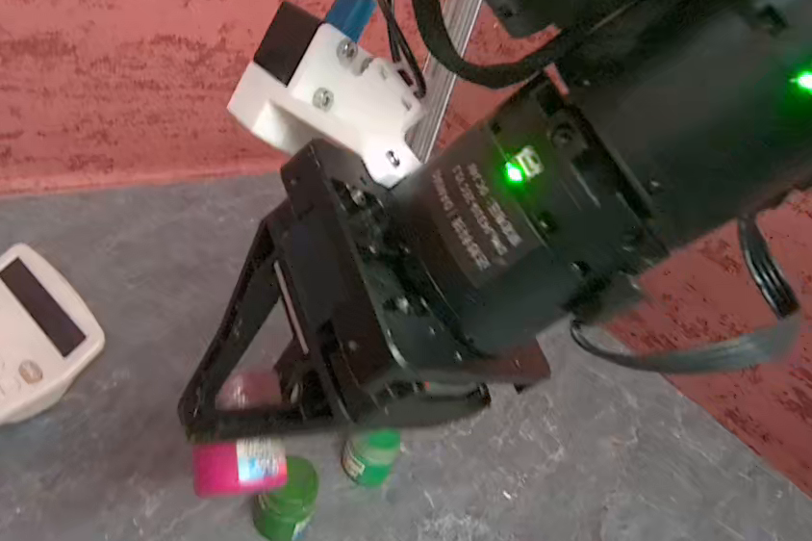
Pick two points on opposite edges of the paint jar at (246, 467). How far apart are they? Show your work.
True span ~ 3.1 cm
Edges: (194, 471), (287, 465)
Span in the image = sqrt((287 - 194)**2 + (471 - 465)**2) = 93 px
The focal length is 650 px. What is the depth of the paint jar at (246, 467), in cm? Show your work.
Distance = focal length * true span / span in the image = 650 * 3.1 / 93 = 21.7 cm
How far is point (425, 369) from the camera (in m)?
0.153
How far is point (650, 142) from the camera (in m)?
0.141
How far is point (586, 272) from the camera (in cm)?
15.4
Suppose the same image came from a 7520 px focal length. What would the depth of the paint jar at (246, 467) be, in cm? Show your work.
Distance = focal length * true span / span in the image = 7520 * 3.1 / 93 = 250.7 cm
